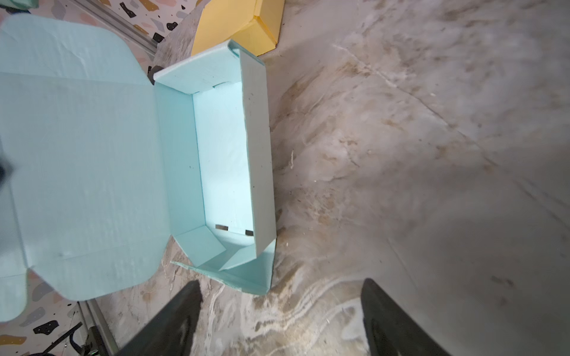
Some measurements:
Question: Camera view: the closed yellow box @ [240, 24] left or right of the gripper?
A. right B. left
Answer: B. left

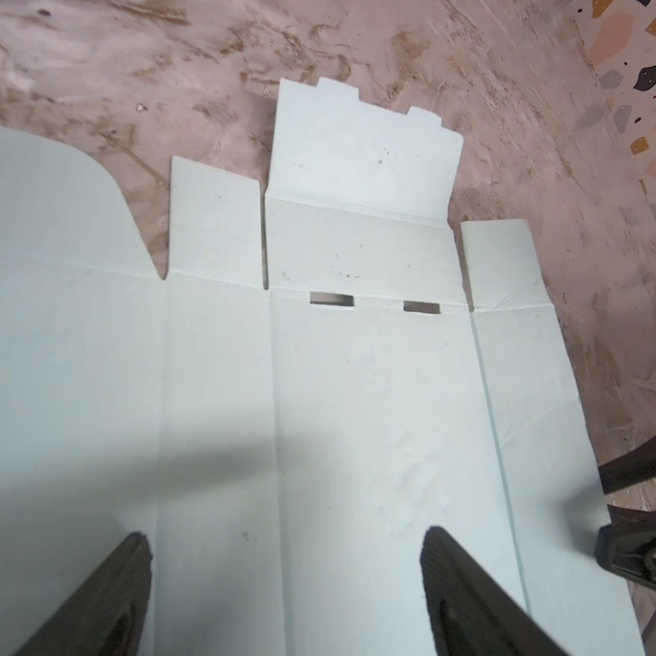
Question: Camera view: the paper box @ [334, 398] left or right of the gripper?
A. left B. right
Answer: B. right

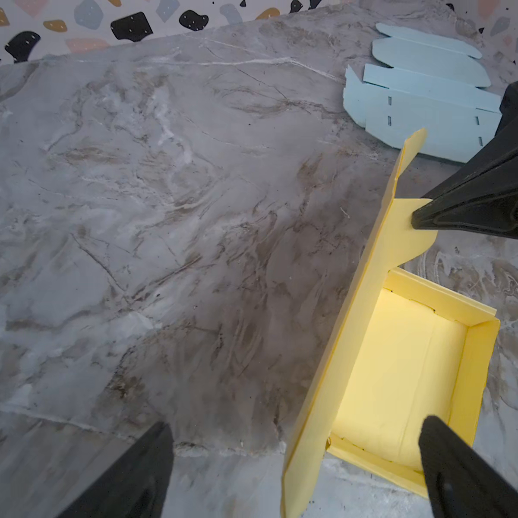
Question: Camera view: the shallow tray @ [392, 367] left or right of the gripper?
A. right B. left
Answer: A. right

